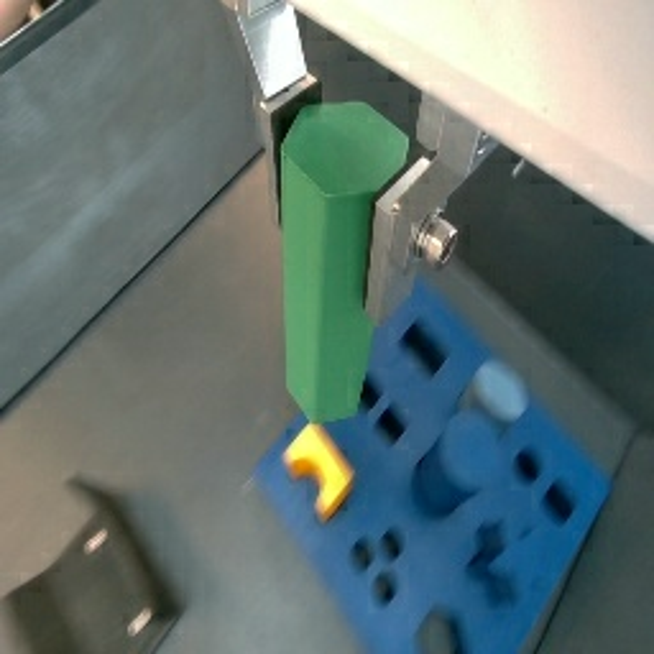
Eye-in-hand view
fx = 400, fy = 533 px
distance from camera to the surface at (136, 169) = 486 mm.
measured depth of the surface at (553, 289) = 411 mm.
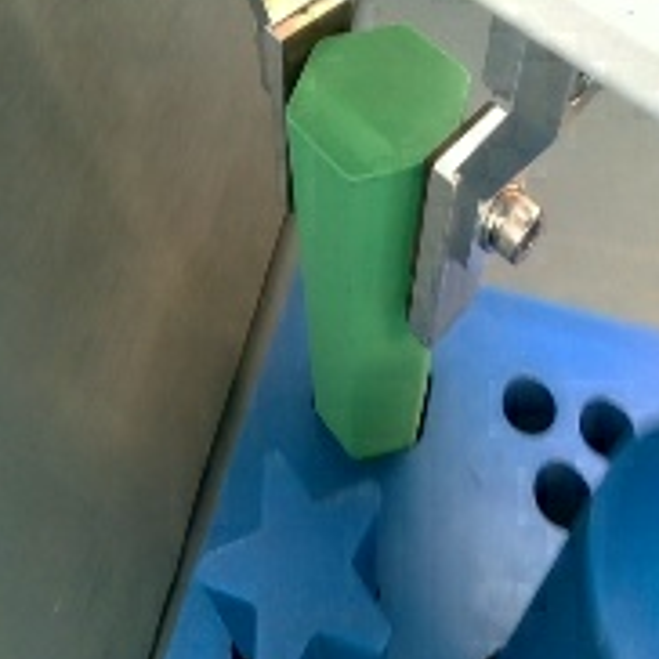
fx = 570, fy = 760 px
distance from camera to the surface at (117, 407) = 218 mm.
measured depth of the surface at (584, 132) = 339 mm.
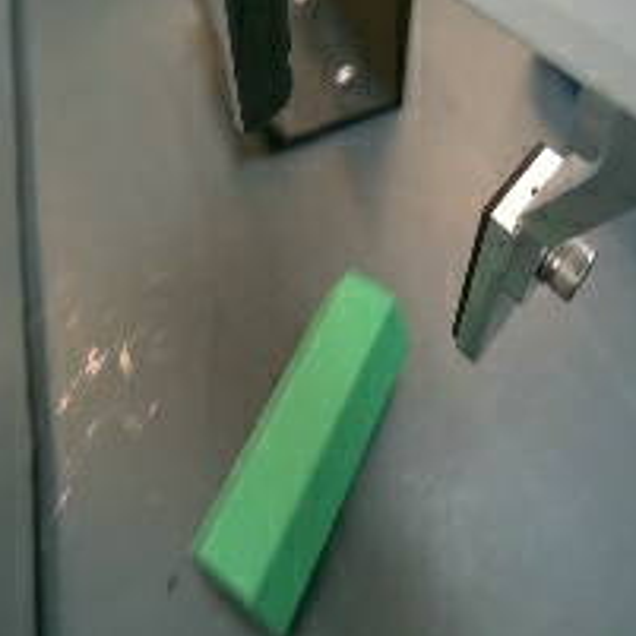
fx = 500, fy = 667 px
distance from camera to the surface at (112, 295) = 251 mm.
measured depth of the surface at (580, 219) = 95 mm.
